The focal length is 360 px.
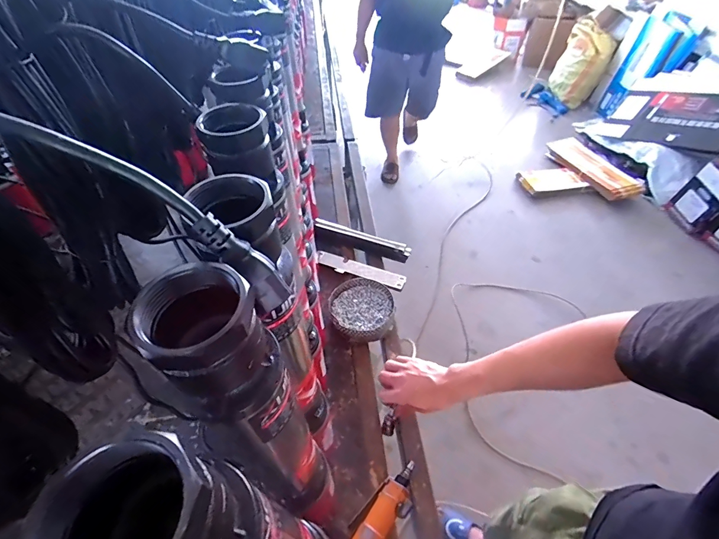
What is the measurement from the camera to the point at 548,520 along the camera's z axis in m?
0.554

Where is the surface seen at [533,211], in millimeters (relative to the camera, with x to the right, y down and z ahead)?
(1141, -383, 2385)

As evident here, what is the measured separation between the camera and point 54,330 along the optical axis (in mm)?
311

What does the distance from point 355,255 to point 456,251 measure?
141.4cm

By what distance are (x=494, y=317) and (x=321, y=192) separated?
117.7cm

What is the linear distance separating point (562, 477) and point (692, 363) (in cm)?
138.3

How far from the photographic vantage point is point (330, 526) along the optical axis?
21.41 inches

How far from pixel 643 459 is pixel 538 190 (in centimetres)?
178.1

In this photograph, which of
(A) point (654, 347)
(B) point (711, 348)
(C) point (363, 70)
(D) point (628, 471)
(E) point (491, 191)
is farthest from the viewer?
(E) point (491, 191)

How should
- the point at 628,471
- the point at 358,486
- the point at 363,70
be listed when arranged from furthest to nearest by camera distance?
the point at 363,70, the point at 628,471, the point at 358,486

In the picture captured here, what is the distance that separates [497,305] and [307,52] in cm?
164.1

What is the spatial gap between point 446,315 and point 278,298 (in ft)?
5.174

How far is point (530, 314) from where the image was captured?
5.930ft

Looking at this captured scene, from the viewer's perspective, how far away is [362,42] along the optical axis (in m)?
2.074

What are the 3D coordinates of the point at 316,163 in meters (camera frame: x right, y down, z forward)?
(-0.143, -0.349, 1.192)

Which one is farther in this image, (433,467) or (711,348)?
(433,467)

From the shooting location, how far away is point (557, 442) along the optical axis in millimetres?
1376

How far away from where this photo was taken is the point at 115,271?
370 mm

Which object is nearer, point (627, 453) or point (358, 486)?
point (358, 486)

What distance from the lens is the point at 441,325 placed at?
1.700 m

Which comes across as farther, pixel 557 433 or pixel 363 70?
pixel 363 70

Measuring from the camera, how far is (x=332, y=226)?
944 mm

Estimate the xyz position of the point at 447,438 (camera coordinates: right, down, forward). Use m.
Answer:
(0.328, 0.633, 1.355)
